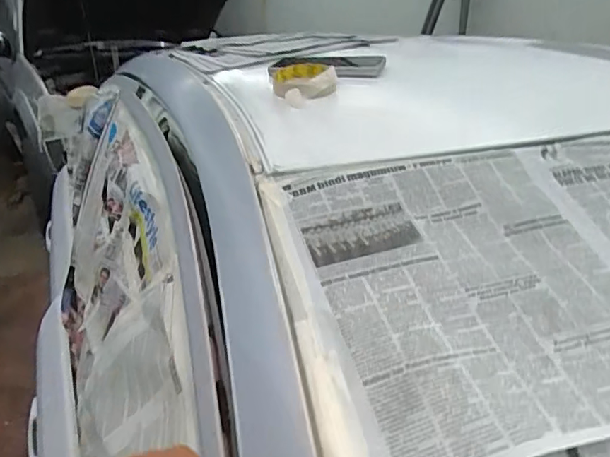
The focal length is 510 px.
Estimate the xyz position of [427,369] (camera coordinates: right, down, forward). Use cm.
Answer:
(8.2, 9.4, 33.6)

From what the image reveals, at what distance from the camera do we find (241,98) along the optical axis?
67.2 cm

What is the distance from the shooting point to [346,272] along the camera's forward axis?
1.343 feet

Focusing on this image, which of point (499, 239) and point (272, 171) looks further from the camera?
point (272, 171)

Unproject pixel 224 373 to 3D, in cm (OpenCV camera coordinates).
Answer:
(-6.4, 11.5, 40.2)

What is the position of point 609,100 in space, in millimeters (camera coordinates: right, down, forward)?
(684, -287, 1147)

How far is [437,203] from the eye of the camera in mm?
472

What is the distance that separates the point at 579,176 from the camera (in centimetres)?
50.5

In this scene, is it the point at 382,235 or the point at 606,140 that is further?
the point at 606,140

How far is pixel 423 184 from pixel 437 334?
17.2cm

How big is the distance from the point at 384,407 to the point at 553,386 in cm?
11.6

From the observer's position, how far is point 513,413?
31.3 centimetres

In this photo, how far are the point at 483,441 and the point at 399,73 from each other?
753 millimetres

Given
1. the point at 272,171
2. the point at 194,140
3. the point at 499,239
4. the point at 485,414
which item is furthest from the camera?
the point at 194,140

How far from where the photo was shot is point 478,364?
1.120 ft

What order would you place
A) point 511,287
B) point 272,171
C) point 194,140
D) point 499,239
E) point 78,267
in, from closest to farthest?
point 511,287 → point 499,239 → point 272,171 → point 194,140 → point 78,267

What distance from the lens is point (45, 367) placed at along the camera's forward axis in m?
0.96

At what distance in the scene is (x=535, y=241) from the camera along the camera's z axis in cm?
44.1

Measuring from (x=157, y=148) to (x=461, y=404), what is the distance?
478 millimetres

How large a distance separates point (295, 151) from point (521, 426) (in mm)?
404

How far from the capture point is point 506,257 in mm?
425

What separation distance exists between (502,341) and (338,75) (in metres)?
0.45

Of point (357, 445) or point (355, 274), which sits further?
point (355, 274)
